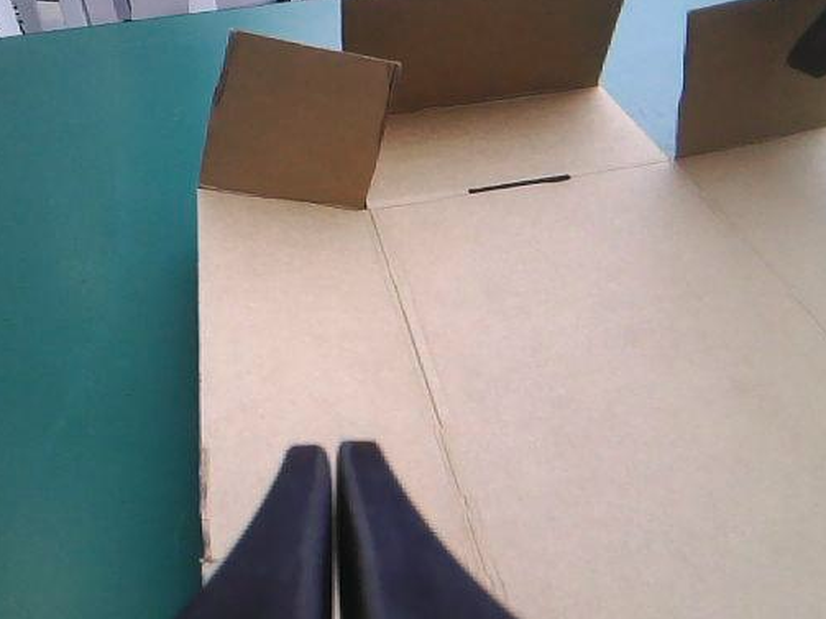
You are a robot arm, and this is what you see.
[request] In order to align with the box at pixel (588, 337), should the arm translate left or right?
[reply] Looks like right.
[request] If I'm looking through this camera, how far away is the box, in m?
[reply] Its depth is about 0.372 m.
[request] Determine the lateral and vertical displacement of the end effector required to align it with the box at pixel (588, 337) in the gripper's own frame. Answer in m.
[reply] Move 0.121 m right and 0.080 m down.
